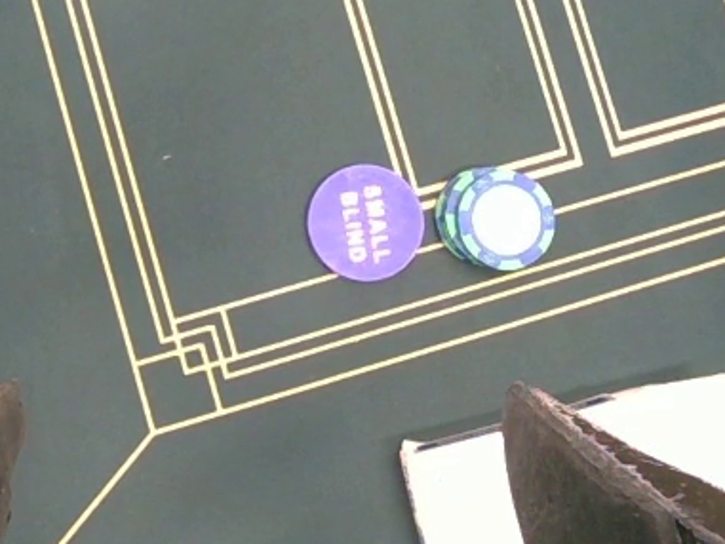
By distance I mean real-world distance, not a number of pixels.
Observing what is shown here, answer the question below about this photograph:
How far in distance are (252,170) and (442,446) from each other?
0.434 ft

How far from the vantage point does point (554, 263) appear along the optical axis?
34.7 cm

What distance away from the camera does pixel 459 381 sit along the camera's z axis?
0.337 metres

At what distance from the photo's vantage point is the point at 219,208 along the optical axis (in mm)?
326

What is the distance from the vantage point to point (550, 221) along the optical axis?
33.2cm

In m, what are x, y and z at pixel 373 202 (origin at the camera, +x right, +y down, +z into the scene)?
(0.004, -0.028, 0.333)

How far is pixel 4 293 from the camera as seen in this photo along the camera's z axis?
1.019 feet

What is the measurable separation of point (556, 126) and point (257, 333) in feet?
0.500

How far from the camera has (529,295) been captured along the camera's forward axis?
0.344 m

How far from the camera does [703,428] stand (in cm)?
33.4

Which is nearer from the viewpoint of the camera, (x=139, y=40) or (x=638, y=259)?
(x=139, y=40)

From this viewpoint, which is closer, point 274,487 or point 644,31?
point 274,487

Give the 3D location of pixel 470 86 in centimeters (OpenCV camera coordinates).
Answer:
(4.5, -7.8, 34.5)

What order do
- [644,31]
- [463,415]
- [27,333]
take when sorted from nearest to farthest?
[27,333]
[463,415]
[644,31]

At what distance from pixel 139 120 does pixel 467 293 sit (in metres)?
0.150

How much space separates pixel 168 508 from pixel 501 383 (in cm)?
14.3

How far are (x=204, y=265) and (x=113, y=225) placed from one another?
0.130ft

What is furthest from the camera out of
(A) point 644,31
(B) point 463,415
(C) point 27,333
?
(A) point 644,31

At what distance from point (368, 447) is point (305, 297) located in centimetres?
6.5

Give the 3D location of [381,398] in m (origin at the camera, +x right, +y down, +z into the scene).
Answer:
(0.007, 0.051, 0.332)

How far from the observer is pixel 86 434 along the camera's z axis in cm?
31.2

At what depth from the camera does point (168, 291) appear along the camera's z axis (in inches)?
12.62
